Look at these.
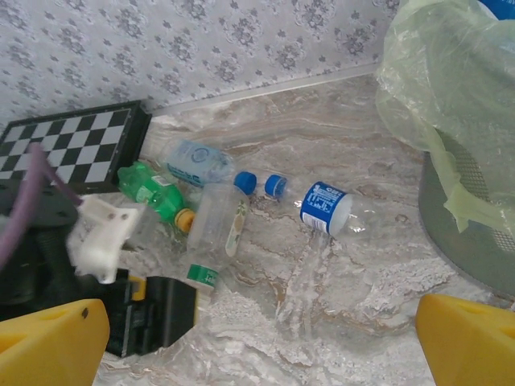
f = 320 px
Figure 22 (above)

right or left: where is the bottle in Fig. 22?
right
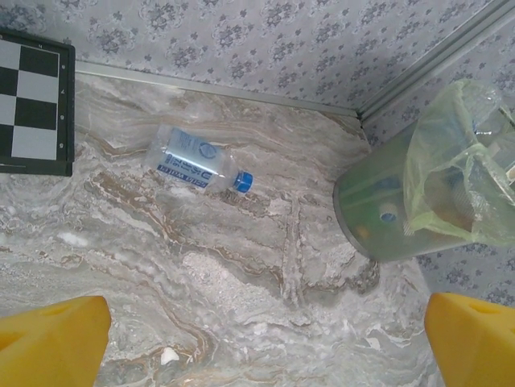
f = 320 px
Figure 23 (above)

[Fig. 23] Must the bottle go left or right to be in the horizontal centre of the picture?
right
